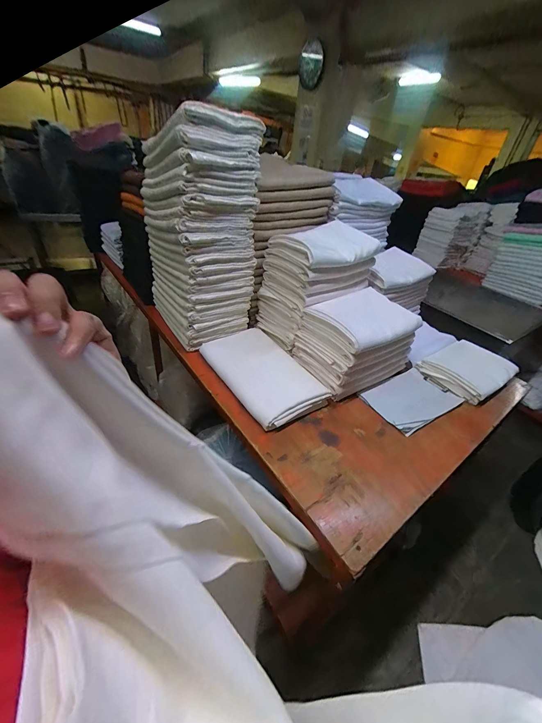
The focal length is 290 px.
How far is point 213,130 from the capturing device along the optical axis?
2.549 feet

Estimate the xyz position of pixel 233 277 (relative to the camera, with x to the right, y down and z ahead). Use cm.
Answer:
(-13.5, -30.3, 104.9)

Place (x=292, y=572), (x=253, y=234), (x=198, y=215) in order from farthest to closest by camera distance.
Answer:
(x=253, y=234), (x=198, y=215), (x=292, y=572)

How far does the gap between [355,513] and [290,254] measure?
0.830 metres

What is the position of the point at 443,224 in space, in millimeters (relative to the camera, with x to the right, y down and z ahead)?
(1414, -1122, 2361)

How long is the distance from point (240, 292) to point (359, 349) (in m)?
0.492

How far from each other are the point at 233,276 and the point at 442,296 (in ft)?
6.890

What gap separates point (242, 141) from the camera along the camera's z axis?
0.859 m

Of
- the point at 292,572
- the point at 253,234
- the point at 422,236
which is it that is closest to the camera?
the point at 292,572

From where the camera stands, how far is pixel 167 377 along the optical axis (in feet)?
4.735

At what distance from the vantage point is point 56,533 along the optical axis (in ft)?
0.566

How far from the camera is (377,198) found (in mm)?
1315

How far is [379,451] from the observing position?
0.821 m

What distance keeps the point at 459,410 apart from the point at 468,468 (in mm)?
847

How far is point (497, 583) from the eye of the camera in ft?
4.591

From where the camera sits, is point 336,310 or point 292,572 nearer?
point 292,572

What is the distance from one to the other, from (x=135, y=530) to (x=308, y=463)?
0.624 m

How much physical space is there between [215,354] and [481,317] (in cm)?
230.0

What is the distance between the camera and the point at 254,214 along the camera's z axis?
38.78 inches

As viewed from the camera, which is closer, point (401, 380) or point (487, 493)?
point (401, 380)

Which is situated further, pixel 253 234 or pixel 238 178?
pixel 253 234

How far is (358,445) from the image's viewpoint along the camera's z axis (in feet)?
2.742

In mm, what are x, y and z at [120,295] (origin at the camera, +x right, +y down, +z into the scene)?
(-986, -435, 1895)
